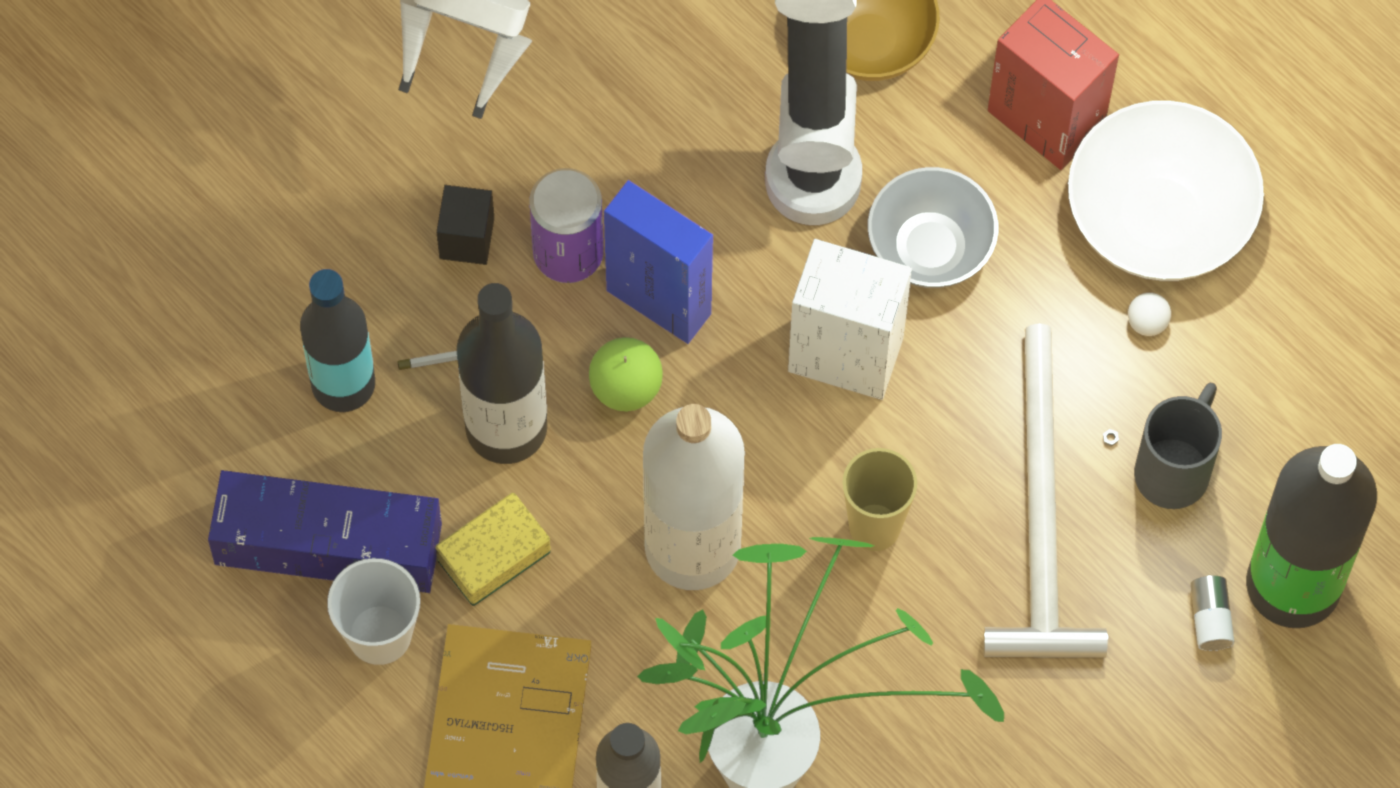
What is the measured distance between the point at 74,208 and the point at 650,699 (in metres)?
0.727

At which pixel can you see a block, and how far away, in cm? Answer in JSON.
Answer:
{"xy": [465, 224], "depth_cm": 437.2}

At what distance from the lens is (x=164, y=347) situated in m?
4.396

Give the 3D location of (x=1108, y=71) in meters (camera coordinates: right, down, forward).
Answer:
(0.375, -0.296, 4.351)

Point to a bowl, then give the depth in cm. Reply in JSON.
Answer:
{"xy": [889, 37], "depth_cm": 451.3}

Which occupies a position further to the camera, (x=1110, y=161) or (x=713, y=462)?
(x=1110, y=161)

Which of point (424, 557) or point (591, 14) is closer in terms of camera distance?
point (424, 557)

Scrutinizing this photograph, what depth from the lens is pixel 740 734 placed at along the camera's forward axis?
4.165 metres

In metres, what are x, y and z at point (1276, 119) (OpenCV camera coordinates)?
(0.546, -0.260, 4.487)

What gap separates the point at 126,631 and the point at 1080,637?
863mm

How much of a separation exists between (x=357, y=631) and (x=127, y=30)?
2.133 feet

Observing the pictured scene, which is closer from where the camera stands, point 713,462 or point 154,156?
point 713,462

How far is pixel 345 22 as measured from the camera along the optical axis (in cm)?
452.1

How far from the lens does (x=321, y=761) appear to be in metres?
4.248

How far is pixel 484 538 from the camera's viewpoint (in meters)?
4.287

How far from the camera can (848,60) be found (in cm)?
450.2

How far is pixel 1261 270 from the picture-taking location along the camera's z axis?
174.38 inches

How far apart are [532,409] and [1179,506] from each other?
0.601 metres

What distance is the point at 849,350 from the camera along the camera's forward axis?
4295 millimetres
